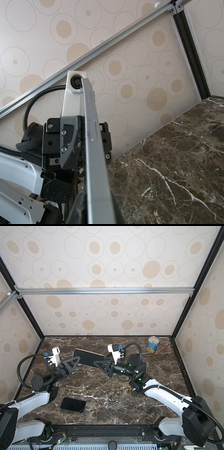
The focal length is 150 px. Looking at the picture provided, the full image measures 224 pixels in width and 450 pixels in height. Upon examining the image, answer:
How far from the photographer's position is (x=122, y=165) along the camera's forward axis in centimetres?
63.3

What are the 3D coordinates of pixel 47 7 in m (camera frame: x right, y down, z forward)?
(-0.244, -0.367, 0.550)

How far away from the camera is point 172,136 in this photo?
629mm

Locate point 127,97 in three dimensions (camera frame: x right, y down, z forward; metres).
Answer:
(0.066, -0.060, 0.705)

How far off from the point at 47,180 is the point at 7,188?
0.499 ft

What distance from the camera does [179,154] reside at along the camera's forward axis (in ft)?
1.77

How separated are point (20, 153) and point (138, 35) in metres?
0.61

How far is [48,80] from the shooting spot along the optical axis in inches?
22.70

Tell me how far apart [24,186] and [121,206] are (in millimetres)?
311

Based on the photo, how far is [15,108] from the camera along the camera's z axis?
1.864 ft

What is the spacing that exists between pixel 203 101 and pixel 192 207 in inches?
18.50

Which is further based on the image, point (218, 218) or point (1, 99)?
point (1, 99)

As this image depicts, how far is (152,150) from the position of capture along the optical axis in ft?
2.04

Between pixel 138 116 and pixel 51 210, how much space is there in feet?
1.66

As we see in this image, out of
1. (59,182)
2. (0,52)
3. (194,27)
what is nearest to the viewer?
(59,182)

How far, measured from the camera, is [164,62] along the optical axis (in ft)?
2.35

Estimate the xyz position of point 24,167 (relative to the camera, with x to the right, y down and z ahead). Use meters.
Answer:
(-0.171, 0.103, 0.279)

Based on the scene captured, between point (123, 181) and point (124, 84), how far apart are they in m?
0.37

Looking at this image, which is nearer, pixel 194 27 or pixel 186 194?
pixel 186 194

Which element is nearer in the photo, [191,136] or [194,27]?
[191,136]

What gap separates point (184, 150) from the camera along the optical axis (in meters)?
0.54

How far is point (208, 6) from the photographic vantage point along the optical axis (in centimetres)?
56.4

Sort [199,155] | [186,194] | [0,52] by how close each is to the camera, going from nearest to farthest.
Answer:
1. [186,194]
2. [199,155]
3. [0,52]
